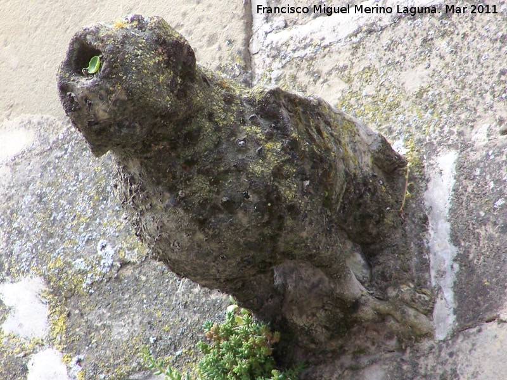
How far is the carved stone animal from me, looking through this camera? 1.198 m
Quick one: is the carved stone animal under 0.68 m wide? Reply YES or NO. YES
